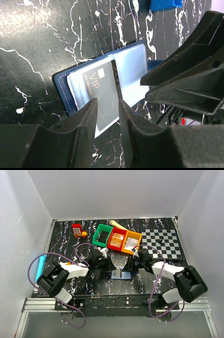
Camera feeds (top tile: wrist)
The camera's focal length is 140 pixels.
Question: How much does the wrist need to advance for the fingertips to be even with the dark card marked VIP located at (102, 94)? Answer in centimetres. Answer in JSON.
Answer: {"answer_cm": 2.4}

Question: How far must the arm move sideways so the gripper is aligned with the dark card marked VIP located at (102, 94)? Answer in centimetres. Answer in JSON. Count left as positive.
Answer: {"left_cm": 0.7}

